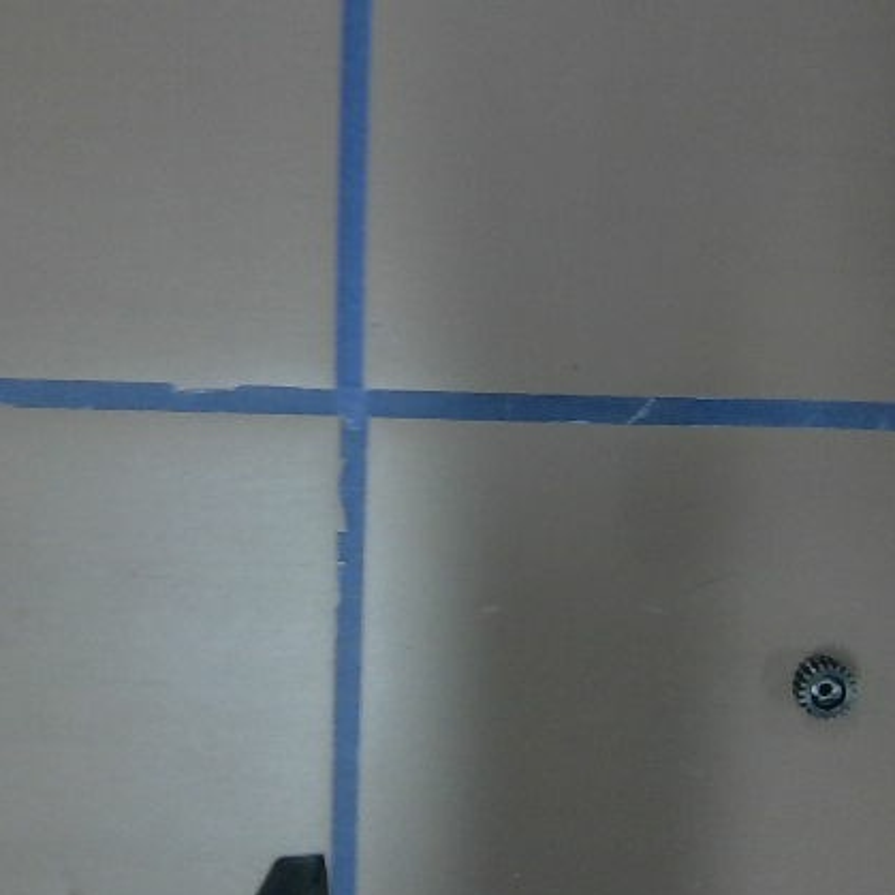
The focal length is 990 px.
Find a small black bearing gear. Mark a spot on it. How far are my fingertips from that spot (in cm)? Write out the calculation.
Where the fingertips would meet: at (625, 871), depth: about 16.0 cm
Small black bearing gear: at (825, 682), depth: about 36.8 cm
Ahead = object depth - fingertip depth = 36.8 - 16.0 = 20.8 cm
Right of the fingertips: about 9.1 cm
Down from the fingertips: about 0.4 cm
Straight-line distance = sqrt(ahead^2 + right^2 + down^2) = sqrt(20.8^2 + 9.1^2 + 0.4^2) = 22.7 cm
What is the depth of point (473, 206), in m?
0.34
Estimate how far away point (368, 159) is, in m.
0.34
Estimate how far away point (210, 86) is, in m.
0.34
